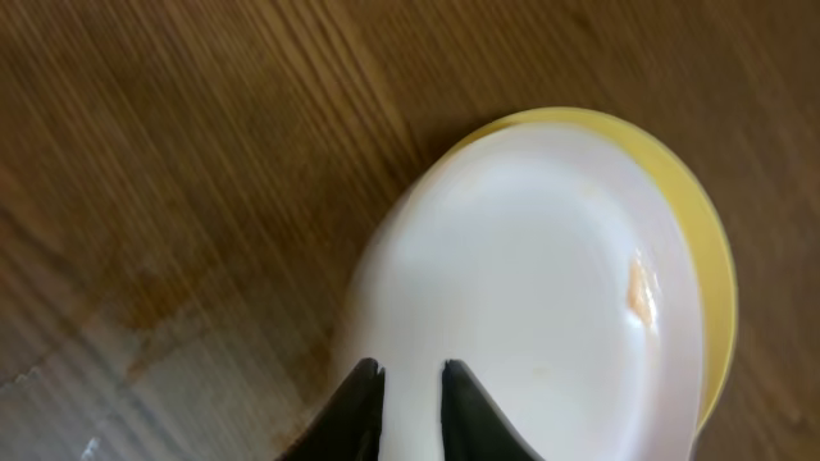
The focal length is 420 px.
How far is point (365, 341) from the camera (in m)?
0.20
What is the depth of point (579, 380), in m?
0.21
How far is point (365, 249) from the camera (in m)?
0.21
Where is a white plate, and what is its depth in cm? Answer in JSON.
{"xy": [525, 282], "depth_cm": 21.2}
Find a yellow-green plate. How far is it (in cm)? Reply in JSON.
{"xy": [698, 219], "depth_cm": 22.0}
